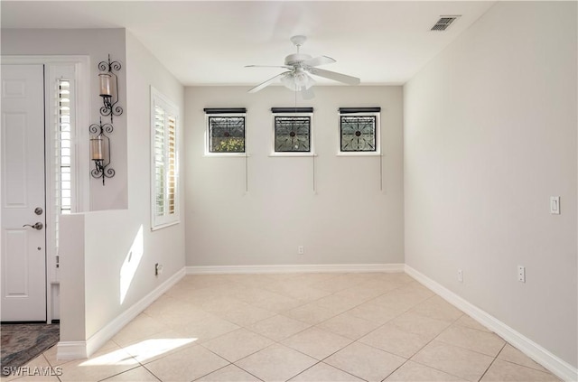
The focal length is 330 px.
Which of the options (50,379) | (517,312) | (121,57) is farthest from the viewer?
(121,57)

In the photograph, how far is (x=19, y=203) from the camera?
3.26m

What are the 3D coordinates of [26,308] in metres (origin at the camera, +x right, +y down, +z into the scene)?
(-2.59, 1.16, 3.27)

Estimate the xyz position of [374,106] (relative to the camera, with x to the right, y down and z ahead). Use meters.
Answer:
(1.35, -1.34, 5.22)

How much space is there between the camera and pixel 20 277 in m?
3.26

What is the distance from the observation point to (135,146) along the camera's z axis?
3451 mm

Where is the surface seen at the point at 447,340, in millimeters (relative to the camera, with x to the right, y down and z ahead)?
(1351, 1270, 2818)

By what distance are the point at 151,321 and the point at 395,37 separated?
3.86 m

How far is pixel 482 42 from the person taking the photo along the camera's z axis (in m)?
3.09

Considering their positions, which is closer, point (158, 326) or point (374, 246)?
point (158, 326)

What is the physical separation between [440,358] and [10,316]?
13.0ft

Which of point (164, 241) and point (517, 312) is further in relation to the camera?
point (164, 241)

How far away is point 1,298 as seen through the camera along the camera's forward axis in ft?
10.7

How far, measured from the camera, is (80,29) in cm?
328

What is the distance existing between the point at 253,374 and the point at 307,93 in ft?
9.11

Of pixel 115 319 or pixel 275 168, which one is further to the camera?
pixel 275 168

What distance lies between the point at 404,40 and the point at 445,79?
0.70 metres

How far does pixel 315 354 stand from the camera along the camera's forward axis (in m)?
2.59

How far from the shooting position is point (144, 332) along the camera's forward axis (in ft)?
9.93

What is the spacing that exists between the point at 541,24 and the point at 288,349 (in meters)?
3.10

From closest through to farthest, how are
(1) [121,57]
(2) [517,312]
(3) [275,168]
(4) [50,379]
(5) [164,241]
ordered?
(4) [50,379]
(2) [517,312]
(1) [121,57]
(5) [164,241]
(3) [275,168]

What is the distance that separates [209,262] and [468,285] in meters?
3.60

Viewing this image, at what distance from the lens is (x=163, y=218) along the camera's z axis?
422 centimetres
